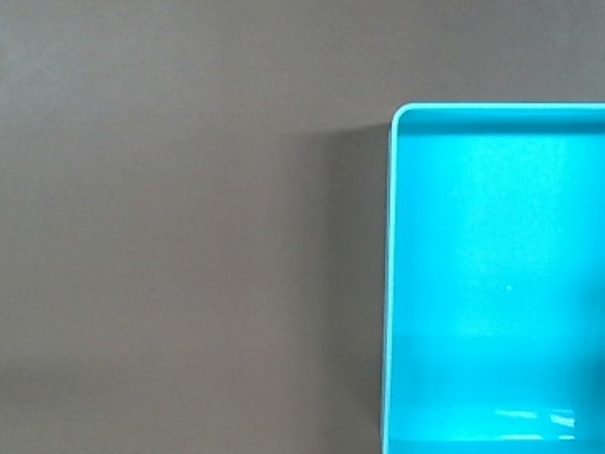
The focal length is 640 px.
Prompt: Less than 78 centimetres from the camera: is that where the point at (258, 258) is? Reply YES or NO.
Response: YES

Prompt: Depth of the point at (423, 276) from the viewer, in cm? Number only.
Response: 57.2

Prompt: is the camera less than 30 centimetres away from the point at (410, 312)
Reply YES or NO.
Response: NO

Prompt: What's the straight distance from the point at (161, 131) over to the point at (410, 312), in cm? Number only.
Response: 27.4

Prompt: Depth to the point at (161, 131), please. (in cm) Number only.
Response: 56.2

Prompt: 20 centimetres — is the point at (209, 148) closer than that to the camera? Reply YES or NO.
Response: NO

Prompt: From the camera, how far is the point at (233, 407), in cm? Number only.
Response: 59.0

